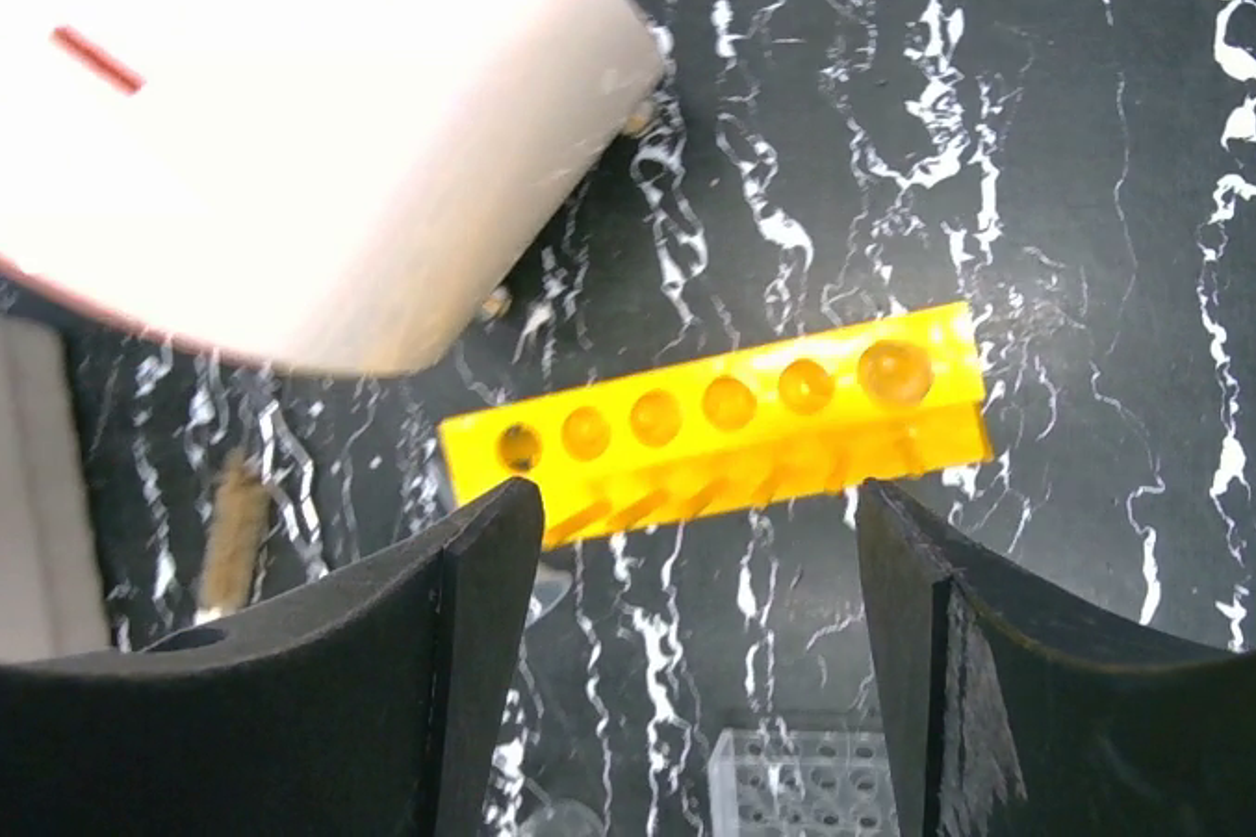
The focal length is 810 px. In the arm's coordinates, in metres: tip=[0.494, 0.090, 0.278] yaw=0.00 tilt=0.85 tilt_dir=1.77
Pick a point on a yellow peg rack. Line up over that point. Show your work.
Yellow peg rack: at (743, 429)
Going straight down, the gripper lands at: (809, 424)
Offset right in the image ~ -0.027 m
Offset up in the image ~ -0.003 m
Image right, in the arm's axes = (cos(yaw), sin(yaw)) = (cos(0.00), sin(0.00)) = (1.000, 0.000)
Image up, in the arm's axes = (-sin(yaw), cos(yaw)) = (0.000, 1.000)
Move = offset right * image right + offset up * image up = -0.027 * (1.000, 0.000) + (-0.003) * (0.000, 1.000) = (-0.027, -0.003) m
Goal = tip + move = (0.494, 0.090) + (-0.027, -0.003) = (0.467, 0.087) m
Distance to move = sqrt((-0.027)**2 + (-0.003)**2) = 0.027 m
Lined up before the move (within 0.02 m)? 0.027 >= 0.02, so no
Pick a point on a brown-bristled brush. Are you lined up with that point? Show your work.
Brown-bristled brush: at (240, 511)
Going straight down, the gripper lands at: (809, 424)
Offset right in the image ~ -0.340 m
Offset up in the image ~ -0.059 m
Image right, in the arm's axes = (cos(yaw), sin(yaw)) = (cos(0.00), sin(0.00)) = (1.000, 0.000)
Image up, in the arm's axes = (-sin(yaw), cos(yaw)) = (0.000, 1.000)
Move = offset right * image right + offset up * image up = -0.340 * (1.000, 0.000) + (-0.059) * (0.000, 1.000) = (-0.340, -0.059) m
Goal = tip + move = (0.494, 0.090) + (-0.340, -0.059) = (0.154, 0.031) m
Distance to move = sqrt((-0.340)**2 + (-0.059)**2) = 0.345 m
Lined up (within 0.02 m)? 0.345 >= 0.02, so no
